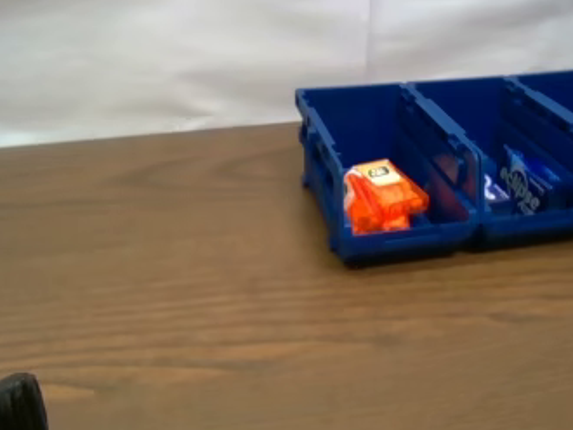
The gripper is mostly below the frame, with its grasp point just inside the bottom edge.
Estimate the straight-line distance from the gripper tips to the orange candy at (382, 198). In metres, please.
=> ~0.320 metres
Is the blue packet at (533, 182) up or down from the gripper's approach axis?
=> down
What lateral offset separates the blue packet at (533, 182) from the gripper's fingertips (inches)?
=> right 6.2 inches
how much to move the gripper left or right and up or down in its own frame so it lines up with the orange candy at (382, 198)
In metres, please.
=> right 0.038 metres, down 0.103 metres
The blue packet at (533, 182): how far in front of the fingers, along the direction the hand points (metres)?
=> ~0.339 metres
